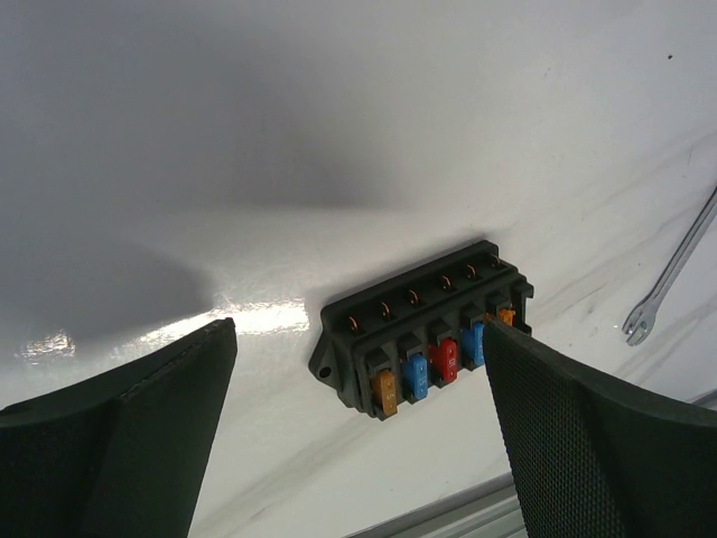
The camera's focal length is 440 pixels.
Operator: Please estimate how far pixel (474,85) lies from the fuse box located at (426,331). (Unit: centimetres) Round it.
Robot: 10
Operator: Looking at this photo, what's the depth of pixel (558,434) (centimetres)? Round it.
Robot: 9
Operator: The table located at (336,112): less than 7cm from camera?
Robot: no
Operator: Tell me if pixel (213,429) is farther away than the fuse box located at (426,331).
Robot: no
